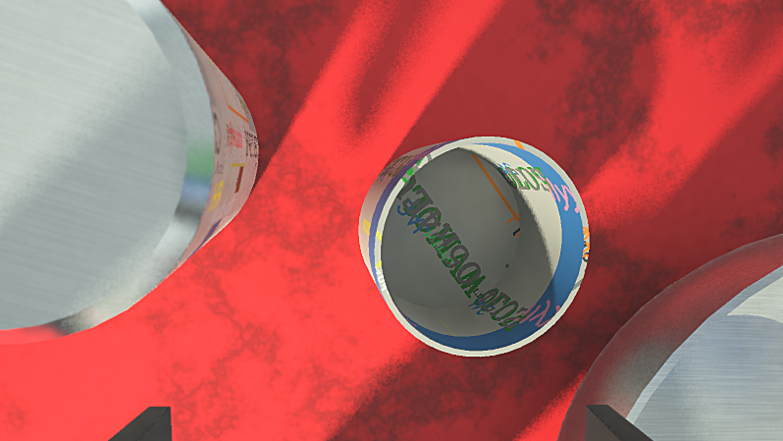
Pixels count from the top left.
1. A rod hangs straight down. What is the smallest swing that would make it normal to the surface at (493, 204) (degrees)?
roughly 0 degrees
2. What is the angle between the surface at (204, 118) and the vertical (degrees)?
roughly 45 degrees
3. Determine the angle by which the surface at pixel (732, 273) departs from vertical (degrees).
roughly 5 degrees
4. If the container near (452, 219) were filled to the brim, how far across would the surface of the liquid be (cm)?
roughly 7 centimeters
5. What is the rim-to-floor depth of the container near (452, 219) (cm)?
roughly 5 centimeters
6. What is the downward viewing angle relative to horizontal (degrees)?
roughly 78 degrees
